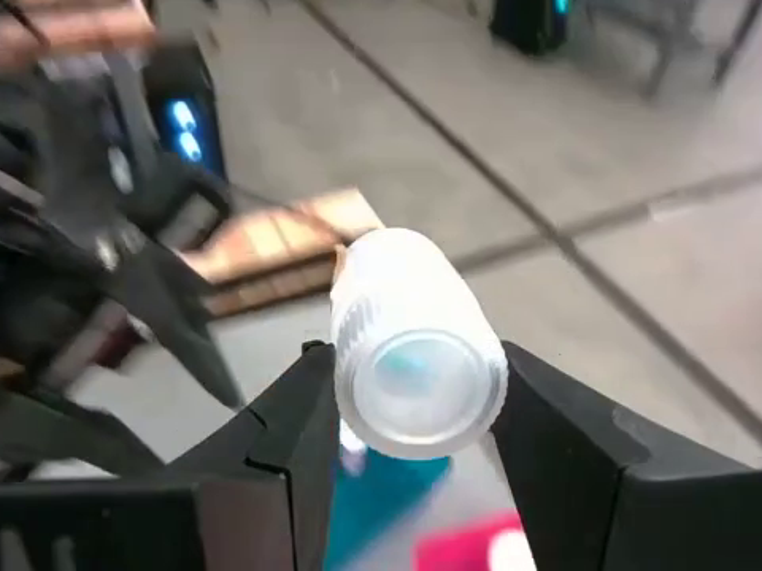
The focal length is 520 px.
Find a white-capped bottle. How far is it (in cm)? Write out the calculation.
Position in the image: (421, 365)
Edges: (337, 348), (497, 338)
Size in the image = sqrt((497 - 337)**2 + (348 - 338)**2) = 160 px
Actual size ~ 2.9 cm
Distance from the camera = focal length * actual size / size in the image = 520 * 2.9 / 160 = 9.4 cm
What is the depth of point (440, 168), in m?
2.246
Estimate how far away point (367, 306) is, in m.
0.095
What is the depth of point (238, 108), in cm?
256.8
